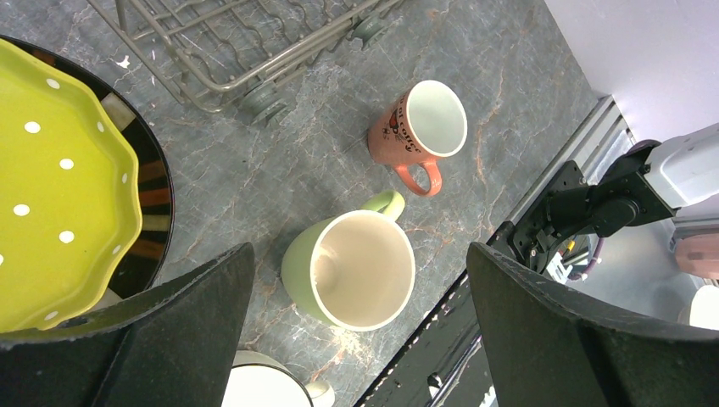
Question: distance camera the point at (130, 375)
Answer: 6.9 cm

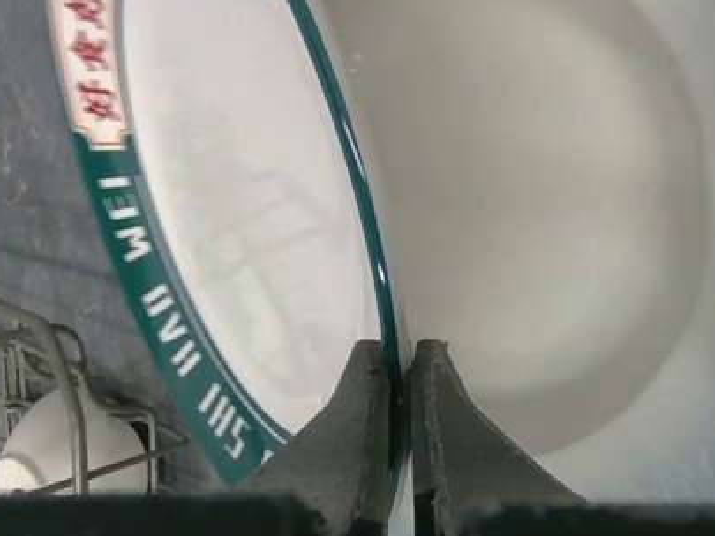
Question: distance camera the point at (477, 461)
Answer: 8.6 cm

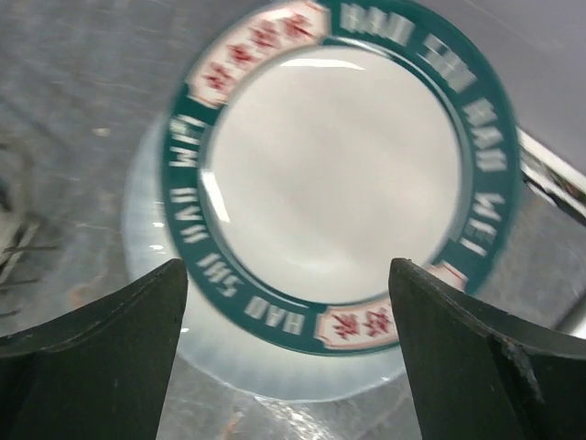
Question: distance camera the point at (532, 98)
Answer: 23.6 cm

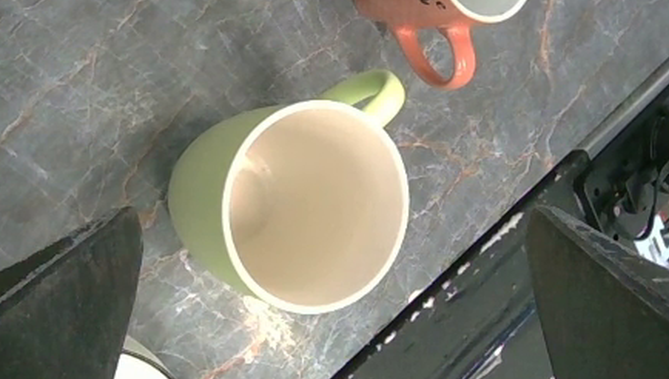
Question: distance camera the point at (285, 204)
Answer: 33.8 cm

